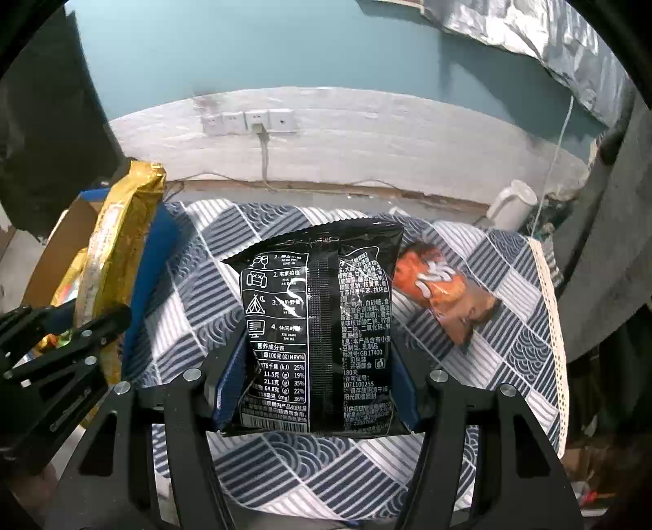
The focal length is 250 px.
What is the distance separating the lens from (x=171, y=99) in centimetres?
63.9

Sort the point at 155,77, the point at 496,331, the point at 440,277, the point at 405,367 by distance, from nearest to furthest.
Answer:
the point at 405,367 < the point at 440,277 < the point at 496,331 < the point at 155,77

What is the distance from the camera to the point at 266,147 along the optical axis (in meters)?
0.81

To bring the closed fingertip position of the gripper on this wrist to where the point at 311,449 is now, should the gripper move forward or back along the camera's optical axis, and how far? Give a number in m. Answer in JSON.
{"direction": "forward", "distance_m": 0.088}

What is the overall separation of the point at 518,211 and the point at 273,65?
2.964 ft

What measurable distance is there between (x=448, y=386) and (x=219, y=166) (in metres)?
1.03

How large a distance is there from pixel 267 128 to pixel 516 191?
868 millimetres

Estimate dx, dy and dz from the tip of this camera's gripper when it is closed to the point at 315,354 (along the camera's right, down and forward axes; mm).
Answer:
(-1, -1, -34)

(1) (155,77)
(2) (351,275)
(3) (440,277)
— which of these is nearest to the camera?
(2) (351,275)

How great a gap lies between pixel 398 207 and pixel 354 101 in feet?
1.40

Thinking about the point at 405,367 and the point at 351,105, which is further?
the point at 351,105

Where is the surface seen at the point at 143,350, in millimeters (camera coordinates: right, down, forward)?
(-237, 119, 275)

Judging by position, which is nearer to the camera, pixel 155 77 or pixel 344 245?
pixel 344 245

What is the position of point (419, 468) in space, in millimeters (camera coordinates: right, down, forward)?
(27, 52, 44)

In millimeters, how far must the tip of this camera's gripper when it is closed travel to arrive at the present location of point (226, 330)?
197

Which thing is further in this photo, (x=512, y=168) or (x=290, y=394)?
(x=512, y=168)

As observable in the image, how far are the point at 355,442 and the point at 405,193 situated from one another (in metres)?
0.88

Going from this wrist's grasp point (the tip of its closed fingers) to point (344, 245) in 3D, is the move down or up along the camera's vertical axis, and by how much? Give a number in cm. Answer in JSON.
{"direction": "up", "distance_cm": 4.5}

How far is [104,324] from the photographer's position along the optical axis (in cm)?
11.2

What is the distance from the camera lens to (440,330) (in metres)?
0.30

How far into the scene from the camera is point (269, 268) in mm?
111

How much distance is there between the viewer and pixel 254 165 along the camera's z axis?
888 millimetres

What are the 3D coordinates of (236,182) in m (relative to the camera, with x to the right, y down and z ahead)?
(-0.322, -0.338, 0.964)

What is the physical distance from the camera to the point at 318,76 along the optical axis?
0.57m

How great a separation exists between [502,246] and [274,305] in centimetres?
41.7

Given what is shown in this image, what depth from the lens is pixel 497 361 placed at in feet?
0.86

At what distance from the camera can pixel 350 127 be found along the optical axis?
2.332ft
